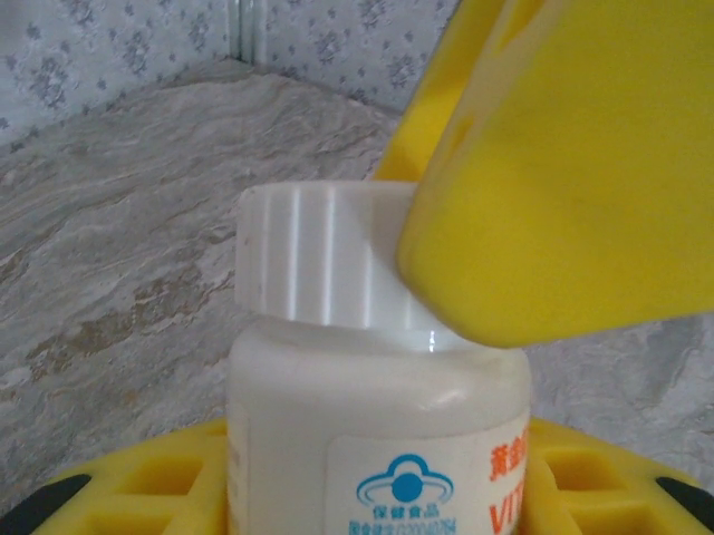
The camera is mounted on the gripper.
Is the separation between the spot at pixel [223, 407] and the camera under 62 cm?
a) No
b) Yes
b
